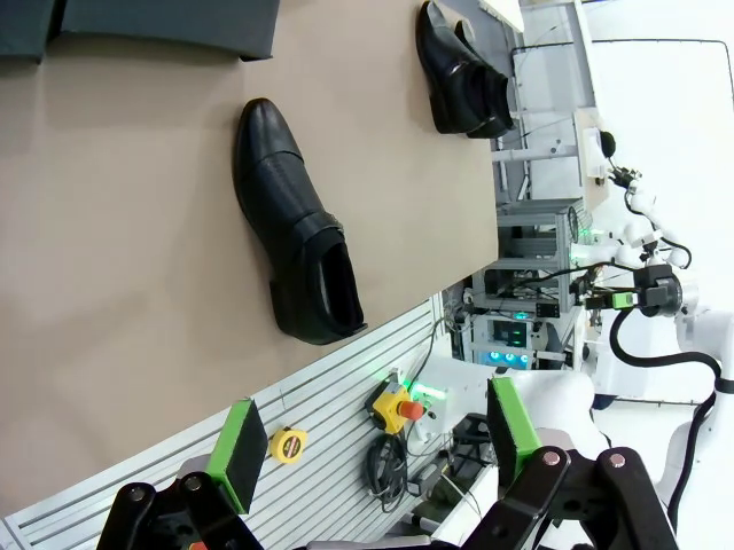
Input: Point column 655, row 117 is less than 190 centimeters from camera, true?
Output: No.
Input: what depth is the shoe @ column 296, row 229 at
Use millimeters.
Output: 397 millimeters.
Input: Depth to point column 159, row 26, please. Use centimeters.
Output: 27 centimeters.
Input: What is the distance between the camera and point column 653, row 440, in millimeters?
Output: 2570 millimeters.
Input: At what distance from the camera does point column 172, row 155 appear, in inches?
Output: 14 inches.
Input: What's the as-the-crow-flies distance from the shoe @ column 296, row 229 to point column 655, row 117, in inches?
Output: 145 inches.
